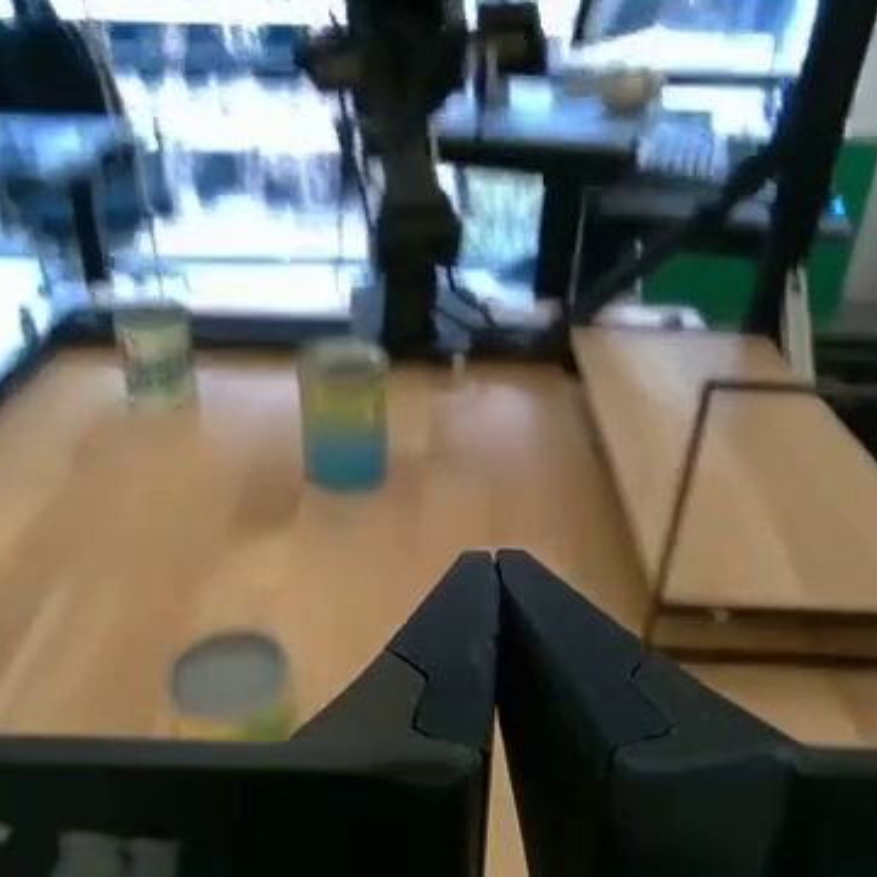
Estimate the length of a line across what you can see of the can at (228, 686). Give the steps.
Actual size ≈ 6.2 cm
Edges: (171, 686), (291, 686)
Apparent size = 291 - 171 = 120 px
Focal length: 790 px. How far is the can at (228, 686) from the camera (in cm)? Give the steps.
Depth = focal length * actual size / apparent size = 790 * 6.2 / 120 = 40.8 cm
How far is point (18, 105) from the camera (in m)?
2.590
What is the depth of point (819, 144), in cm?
69.9
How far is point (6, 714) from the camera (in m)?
0.418
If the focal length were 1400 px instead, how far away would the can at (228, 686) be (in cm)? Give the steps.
Depth = focal length * actual size / apparent size = 1400 * 6.2 / 120 = 72.3 cm
